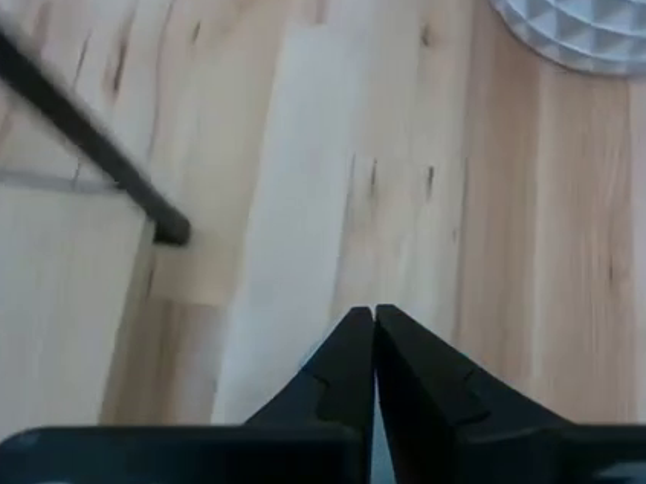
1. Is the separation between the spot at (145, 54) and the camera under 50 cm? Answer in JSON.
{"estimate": true}
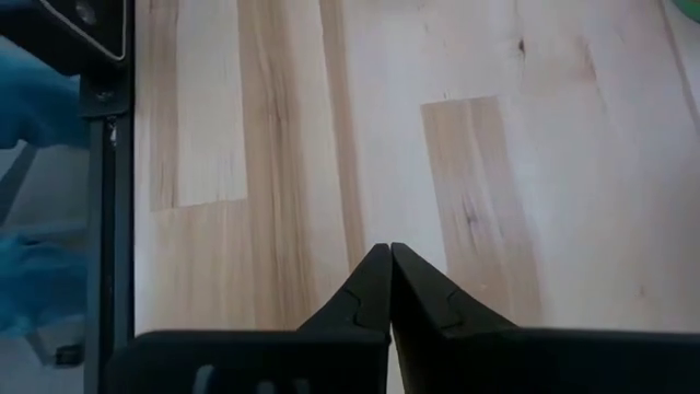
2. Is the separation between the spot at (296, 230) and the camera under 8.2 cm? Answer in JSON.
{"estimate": false}
